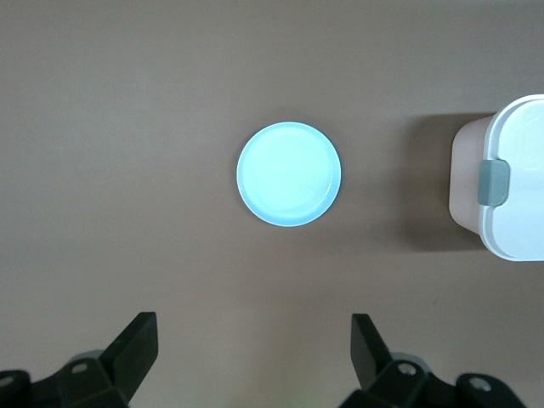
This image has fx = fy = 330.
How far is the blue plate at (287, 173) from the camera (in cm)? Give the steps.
True size ≈ 18.5 cm
Opposite edges: (289, 122), (289, 226)
Size in the image = 226 - 122 = 104 px
Depth = focal length · true size / size in the image = 330 · 18.5 / 104 = 58.7 cm
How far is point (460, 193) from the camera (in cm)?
55.9
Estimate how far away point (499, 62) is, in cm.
58.0
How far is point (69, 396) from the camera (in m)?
0.091
